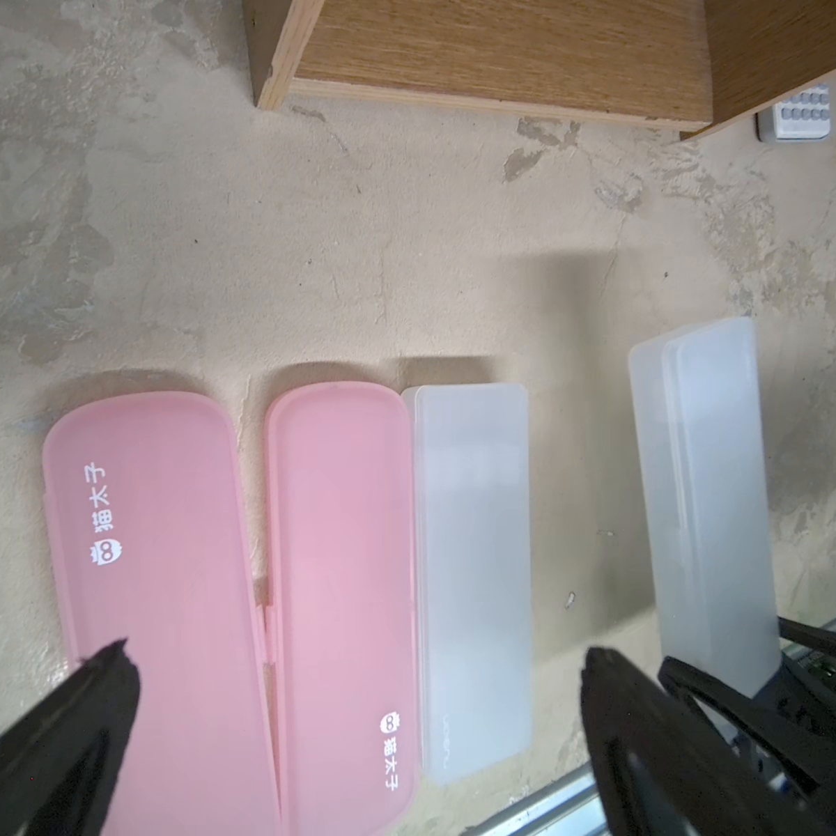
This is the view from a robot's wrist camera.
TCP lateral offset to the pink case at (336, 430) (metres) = 0.015 to the left
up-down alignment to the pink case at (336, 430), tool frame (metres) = 0.023 down
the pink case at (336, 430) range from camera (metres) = 0.226
